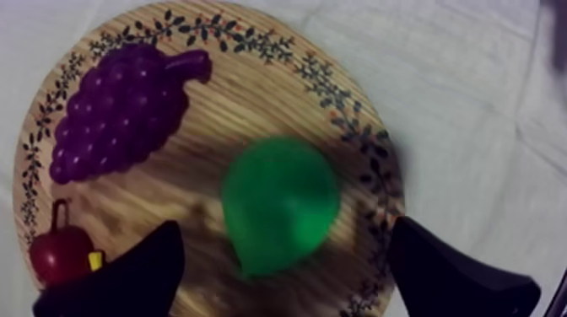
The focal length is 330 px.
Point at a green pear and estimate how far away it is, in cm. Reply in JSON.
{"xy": [279, 206], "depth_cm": 15.8}
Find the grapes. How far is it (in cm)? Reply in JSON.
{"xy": [114, 114], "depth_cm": 17.1}
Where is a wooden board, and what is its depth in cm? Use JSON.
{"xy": [229, 110], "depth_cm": 21.8}
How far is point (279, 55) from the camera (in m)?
0.204
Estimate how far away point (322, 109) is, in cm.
20.5
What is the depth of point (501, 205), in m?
0.210
